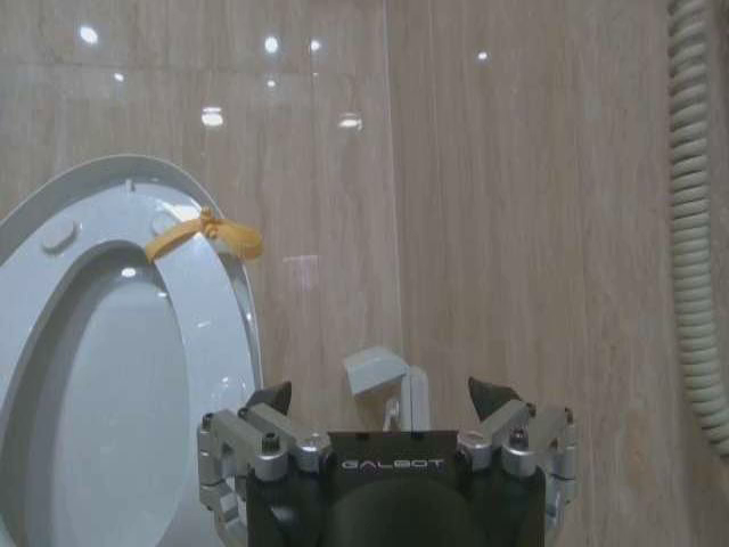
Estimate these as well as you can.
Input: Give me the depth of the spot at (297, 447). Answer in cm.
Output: 13.7 centimetres.
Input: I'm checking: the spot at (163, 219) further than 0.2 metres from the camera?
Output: Yep.
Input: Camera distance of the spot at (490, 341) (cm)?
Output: 45.2 centimetres.
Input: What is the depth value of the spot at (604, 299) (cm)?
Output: 28.4 centimetres.
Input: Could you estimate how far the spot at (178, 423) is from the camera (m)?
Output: 0.495 metres.
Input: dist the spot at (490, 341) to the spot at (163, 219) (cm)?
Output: 44.4 centimetres.
